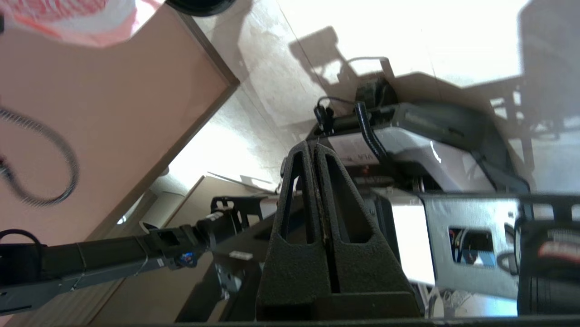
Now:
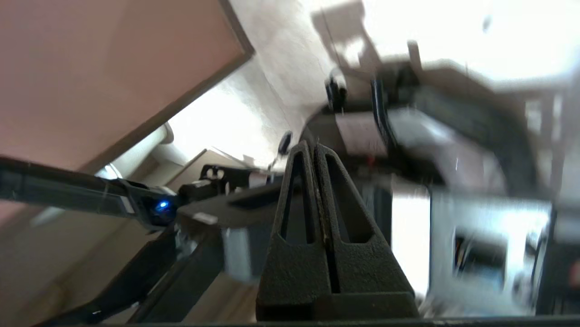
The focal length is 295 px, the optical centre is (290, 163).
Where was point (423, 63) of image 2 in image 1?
[395, 73]
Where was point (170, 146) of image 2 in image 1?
[166, 177]
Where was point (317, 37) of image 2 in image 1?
[297, 64]
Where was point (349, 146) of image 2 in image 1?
[344, 160]
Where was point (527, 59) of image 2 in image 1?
[484, 61]
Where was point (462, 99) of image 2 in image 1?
[436, 100]
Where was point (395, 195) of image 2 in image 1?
[393, 203]
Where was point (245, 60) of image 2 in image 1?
[232, 92]
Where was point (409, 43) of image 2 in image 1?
[381, 60]
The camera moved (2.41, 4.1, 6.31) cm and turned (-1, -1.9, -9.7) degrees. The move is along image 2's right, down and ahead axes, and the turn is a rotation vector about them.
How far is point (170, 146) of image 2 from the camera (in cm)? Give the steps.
Match in image 1: (166, 177)
Lens distortion: small
Without the rotation = (166, 177) rotated by (1, 1.9, 9.7) degrees = (177, 152)
Disparity in x = 177 - 170 = 7 px, too small to triangulate
Depth ~ 205.6 cm
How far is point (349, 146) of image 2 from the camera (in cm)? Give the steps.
Match in image 1: (344, 160)
Lens distortion: small
Without the rotation = (344, 160) rotated by (1, 1.9, 9.7) degrees = (354, 165)
Disparity in y = 165 - 146 = 19 px
Pixels from centre = 165 - 163 = 2 px
Depth = (focal length * move down - pixels from centre * move ahead) / disparity = (295 * 4.1 - 2 * 6.31) / 19 = (1209.5 - 12.62) / 19 = 1196.88 / 19 = 63.0 cm
